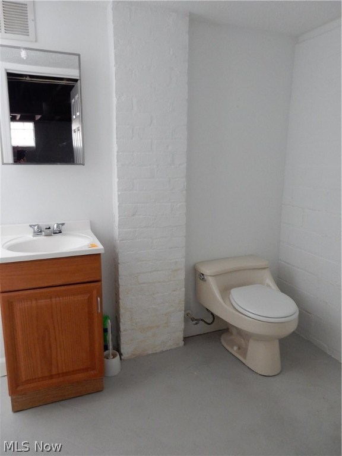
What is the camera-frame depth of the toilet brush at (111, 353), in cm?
191.5
